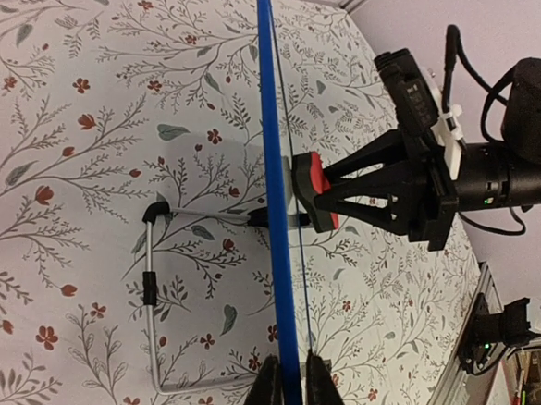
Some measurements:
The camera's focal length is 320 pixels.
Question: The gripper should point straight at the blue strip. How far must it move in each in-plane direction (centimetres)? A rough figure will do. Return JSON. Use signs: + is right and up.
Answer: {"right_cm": -1, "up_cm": 5}

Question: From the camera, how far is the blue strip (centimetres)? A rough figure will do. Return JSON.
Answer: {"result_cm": 10}

